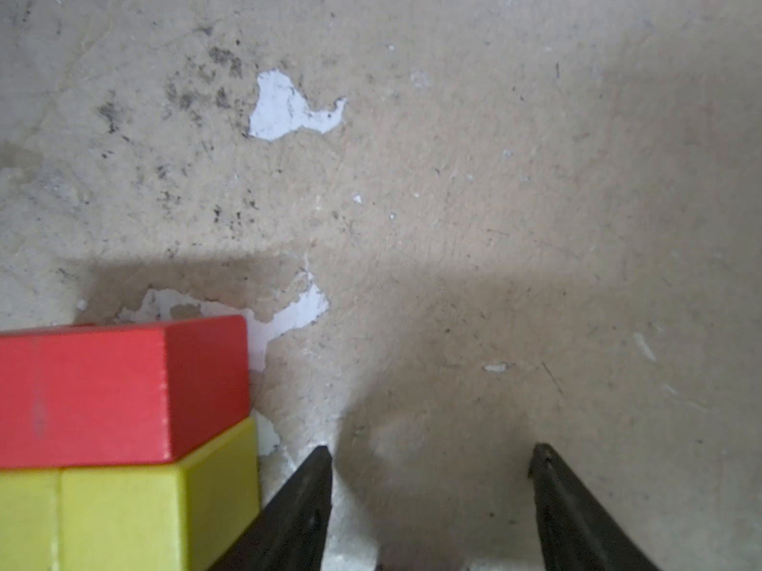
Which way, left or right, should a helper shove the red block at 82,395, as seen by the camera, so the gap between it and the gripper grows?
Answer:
Left
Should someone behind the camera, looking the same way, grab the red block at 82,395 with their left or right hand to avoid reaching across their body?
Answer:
Left
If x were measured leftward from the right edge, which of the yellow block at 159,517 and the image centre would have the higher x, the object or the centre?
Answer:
The object
